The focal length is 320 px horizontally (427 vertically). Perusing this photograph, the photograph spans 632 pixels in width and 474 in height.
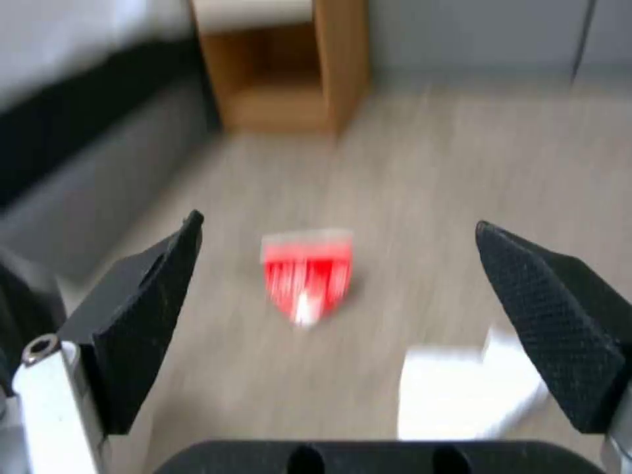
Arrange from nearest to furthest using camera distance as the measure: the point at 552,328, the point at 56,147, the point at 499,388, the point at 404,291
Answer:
the point at 552,328 < the point at 499,388 < the point at 404,291 < the point at 56,147

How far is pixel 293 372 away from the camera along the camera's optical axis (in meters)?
0.44

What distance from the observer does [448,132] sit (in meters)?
0.74

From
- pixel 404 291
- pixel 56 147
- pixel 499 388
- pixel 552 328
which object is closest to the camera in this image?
pixel 552 328

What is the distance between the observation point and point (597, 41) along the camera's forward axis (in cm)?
72.2

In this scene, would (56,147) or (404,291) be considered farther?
(56,147)

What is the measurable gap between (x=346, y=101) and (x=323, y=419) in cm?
65.5

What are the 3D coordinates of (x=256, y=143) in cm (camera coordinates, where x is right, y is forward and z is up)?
(-16.7, 89.4, 19.7)

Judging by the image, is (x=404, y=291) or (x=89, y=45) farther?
(x=89, y=45)

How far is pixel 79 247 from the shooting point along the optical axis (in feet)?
2.32

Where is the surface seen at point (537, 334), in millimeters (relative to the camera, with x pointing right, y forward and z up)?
(64, 92, -21)

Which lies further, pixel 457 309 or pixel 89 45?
pixel 89 45

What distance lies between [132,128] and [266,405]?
0.65 meters

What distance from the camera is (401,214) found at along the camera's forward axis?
59.9 cm

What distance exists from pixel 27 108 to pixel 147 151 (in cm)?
25.6

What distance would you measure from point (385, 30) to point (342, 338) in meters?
0.76

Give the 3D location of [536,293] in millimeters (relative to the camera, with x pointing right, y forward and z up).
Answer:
(63, 91, -12)

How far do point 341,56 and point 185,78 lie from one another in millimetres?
453

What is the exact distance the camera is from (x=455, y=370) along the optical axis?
0.40 m

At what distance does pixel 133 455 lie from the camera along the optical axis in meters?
0.41

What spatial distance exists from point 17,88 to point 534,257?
816mm

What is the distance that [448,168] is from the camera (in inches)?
25.88

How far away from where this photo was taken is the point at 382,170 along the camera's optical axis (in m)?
0.70
